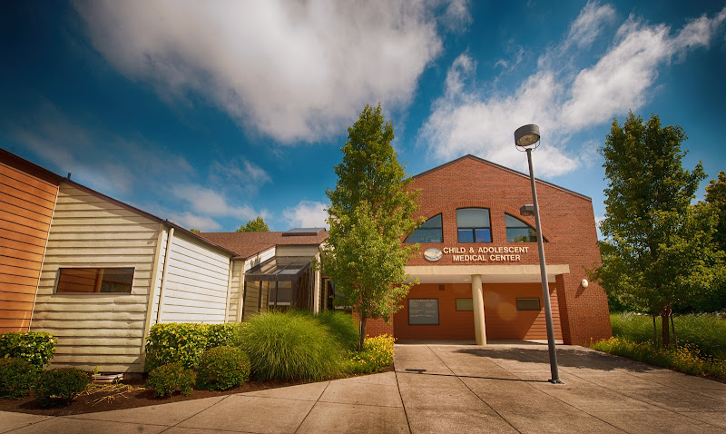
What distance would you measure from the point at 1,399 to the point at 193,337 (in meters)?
3.08

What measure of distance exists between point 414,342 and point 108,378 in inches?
496

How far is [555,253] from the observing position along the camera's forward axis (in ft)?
50.3

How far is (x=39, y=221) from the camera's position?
8.30 metres

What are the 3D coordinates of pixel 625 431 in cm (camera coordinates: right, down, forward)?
(394, 322, 493)

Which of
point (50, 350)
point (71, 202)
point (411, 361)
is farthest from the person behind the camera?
point (411, 361)

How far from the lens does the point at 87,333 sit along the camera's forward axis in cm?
780

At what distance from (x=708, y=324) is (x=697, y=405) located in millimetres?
7866

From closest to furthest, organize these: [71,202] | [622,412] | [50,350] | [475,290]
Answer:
[622,412], [50,350], [71,202], [475,290]

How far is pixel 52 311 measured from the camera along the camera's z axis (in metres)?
7.96

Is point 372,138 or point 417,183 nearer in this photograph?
point 372,138

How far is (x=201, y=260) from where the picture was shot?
34.1ft

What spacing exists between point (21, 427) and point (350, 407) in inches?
184

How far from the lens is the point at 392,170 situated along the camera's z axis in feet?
38.5

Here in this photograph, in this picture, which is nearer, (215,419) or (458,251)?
(215,419)

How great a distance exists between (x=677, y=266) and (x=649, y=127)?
4.96 metres

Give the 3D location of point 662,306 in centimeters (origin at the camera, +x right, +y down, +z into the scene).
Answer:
(948, 282, 1041)

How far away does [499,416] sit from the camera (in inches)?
219

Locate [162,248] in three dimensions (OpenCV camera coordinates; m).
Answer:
(-5.14, 0.80, 8.46)

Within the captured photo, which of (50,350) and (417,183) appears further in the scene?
(417,183)

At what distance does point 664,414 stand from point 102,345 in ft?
38.2

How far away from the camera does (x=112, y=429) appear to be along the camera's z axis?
4.49 m

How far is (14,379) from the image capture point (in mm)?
5887
